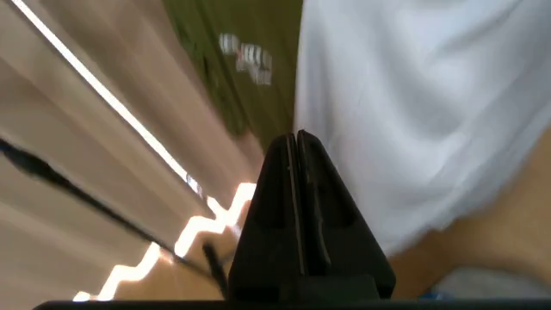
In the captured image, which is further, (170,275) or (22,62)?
(170,275)

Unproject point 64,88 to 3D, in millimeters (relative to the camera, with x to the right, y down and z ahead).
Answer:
(-530, -171, 698)

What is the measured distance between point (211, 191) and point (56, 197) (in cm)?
51.5

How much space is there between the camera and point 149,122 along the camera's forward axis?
2.815ft

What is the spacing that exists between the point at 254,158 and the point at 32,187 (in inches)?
28.59

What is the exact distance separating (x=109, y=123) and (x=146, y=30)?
29.0 cm

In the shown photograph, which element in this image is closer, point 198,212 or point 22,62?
point 22,62

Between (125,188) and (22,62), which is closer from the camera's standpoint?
(22,62)

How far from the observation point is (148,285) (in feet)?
3.730

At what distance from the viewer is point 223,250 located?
44.29 inches

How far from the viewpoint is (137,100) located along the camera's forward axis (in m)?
0.803

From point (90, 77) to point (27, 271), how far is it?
2.495 ft

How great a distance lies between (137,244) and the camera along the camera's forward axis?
1.142 metres

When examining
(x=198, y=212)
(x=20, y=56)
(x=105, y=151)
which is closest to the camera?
(x=20, y=56)

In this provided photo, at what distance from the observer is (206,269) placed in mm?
1085

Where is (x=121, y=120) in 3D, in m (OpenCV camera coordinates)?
(-0.445, -0.102, 0.815)

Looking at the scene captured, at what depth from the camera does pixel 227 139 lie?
103.6 centimetres

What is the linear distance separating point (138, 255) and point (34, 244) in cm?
36.5

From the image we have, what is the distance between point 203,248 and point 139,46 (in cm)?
79.0

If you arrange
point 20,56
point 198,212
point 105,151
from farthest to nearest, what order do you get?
1. point 198,212
2. point 105,151
3. point 20,56

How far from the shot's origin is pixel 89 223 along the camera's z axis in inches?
38.13

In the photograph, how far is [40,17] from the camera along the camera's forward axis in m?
0.593

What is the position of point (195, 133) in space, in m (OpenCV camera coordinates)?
(-0.269, -0.076, 0.972)
